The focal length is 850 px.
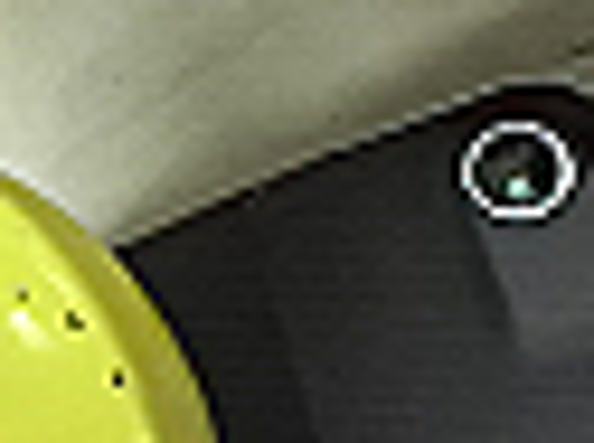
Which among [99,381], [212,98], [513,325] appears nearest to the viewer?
[99,381]

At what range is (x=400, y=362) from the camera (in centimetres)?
54.5

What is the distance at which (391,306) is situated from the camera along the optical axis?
550 mm

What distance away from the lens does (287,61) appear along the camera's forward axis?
897mm

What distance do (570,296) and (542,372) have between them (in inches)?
1.75

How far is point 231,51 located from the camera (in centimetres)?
92.2

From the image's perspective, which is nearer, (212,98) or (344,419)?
(344,419)

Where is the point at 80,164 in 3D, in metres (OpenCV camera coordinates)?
(-0.266, -0.069, 1.025)

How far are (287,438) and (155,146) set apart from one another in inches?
18.20

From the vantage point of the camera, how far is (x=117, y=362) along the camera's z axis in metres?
0.132

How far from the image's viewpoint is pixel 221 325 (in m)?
0.642

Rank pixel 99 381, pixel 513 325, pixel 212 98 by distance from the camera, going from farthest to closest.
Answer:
pixel 212 98
pixel 513 325
pixel 99 381

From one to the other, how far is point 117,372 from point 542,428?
0.414m

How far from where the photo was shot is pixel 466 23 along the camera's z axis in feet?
2.709

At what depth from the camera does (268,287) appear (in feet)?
1.927

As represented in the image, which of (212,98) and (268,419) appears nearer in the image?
(268,419)

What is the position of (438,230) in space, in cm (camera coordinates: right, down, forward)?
(8.1, 0.5, 53.7)

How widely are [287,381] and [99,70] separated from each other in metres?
0.540

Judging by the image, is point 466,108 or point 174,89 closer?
point 466,108

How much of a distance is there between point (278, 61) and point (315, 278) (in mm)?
390

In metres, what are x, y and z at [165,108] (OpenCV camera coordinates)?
(-0.150, -0.130, 0.963)

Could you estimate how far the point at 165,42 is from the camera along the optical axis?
3.138 feet

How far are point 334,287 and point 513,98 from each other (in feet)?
0.517
